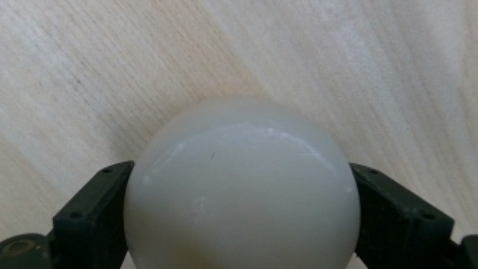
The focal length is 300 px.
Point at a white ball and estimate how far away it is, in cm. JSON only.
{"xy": [241, 205], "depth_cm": 7.4}
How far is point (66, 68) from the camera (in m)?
0.101
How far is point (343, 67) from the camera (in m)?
0.102
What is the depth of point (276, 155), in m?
0.072
